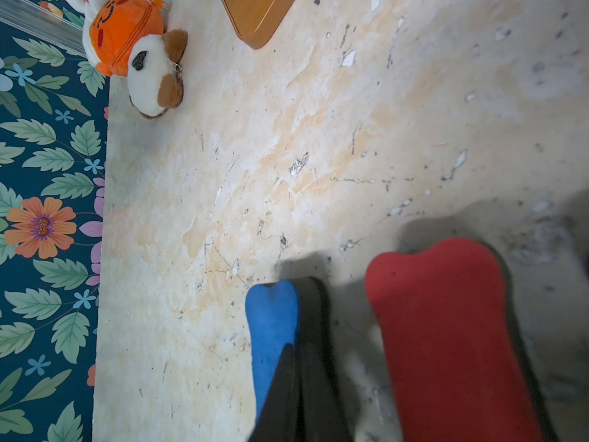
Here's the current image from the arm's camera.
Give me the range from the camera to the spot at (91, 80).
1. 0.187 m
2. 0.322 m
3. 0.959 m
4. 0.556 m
4. 0.556 m

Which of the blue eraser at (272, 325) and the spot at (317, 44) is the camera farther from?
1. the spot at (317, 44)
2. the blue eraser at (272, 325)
1. the spot at (317, 44)

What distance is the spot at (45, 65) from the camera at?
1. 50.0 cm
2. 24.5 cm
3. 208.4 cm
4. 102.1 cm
1. 50.0 cm

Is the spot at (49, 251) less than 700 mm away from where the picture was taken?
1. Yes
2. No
1. Yes

